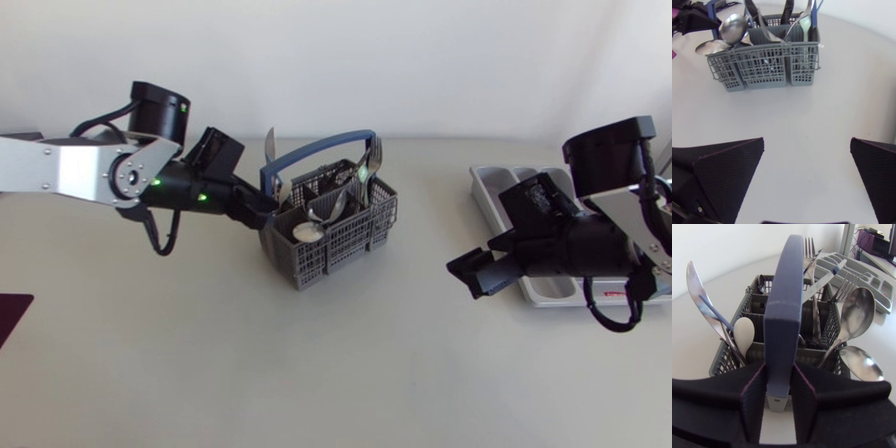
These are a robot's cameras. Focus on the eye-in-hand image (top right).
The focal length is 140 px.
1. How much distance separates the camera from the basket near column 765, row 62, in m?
~0.262 meters
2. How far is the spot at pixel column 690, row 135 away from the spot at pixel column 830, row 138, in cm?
~31.3 centimeters
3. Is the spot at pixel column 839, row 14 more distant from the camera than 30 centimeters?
Yes
